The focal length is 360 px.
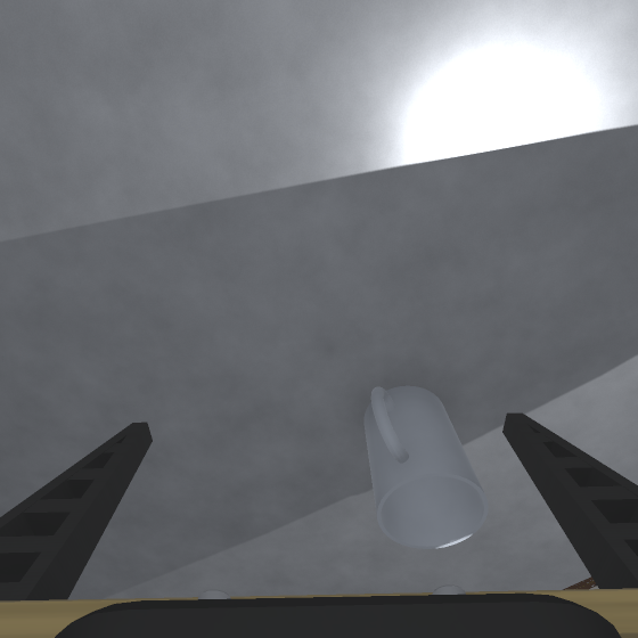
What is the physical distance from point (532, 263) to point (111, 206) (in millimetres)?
336

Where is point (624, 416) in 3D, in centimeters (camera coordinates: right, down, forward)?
(29.8, 9.5, 34.9)

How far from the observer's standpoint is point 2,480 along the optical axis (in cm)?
40.3

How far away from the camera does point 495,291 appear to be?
29.9 cm

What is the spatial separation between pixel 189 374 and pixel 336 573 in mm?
333

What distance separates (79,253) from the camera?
293mm

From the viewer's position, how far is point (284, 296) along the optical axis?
1.002 feet

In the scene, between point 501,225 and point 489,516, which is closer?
point 501,225

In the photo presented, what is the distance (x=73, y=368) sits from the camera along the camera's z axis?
13.37 inches

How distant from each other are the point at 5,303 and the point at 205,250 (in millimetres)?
189

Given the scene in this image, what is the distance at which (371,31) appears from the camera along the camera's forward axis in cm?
22.9

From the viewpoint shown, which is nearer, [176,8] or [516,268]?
[176,8]

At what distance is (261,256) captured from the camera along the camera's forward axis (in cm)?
29.1

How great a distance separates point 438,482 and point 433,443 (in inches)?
2.99

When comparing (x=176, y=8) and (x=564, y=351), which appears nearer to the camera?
(x=176, y=8)

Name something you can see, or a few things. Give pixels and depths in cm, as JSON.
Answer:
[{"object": "mug", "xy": [424, 455], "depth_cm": 26.1}]

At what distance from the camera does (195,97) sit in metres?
0.246

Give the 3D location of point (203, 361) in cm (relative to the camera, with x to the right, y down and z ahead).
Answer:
(-10.8, 4.0, 33.3)
